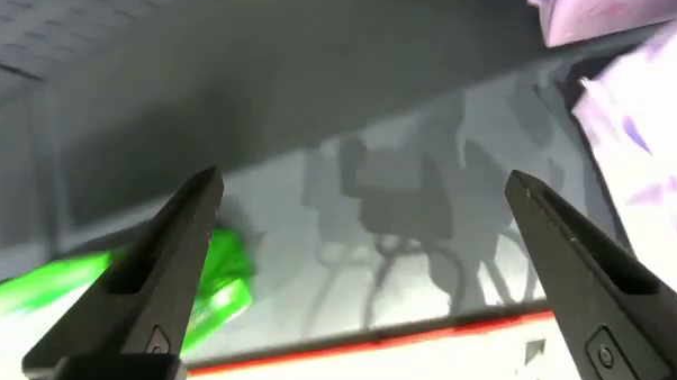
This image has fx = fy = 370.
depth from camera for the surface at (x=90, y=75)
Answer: It's 0.352 m away.
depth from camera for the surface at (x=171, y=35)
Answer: It's 0.327 m away.
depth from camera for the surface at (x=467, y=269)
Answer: It's 0.223 m away.
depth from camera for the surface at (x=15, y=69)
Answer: It's 0.332 m away.
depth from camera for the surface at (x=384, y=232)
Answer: It's 0.244 m away.
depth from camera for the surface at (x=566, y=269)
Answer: It's 0.096 m away.
